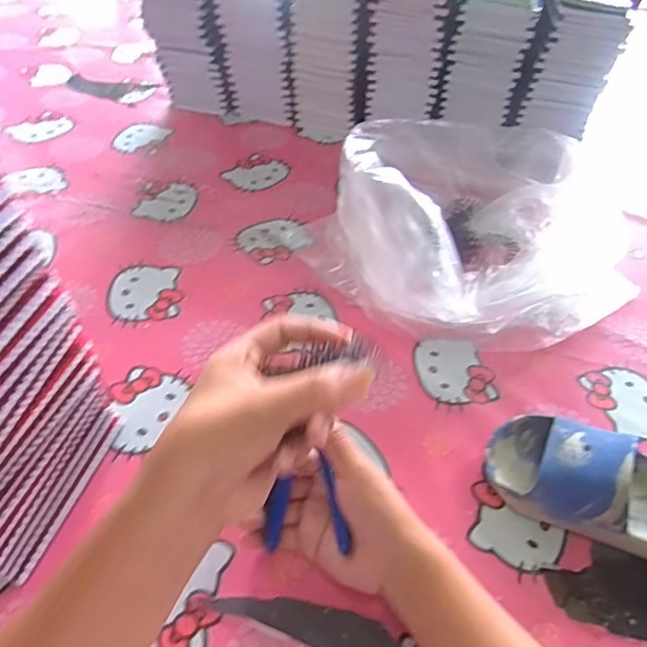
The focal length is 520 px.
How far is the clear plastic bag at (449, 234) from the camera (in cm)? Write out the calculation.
Opposite edges: (303, 259), (634, 284)
True span ≈ 35.7 cm
Span in pixels = √((634 - 303)² + (284 - 259)²) = 332 px
Depth = focal length · true span / span in pixels = 520 · 35.7 / 332 = 55.9 cm
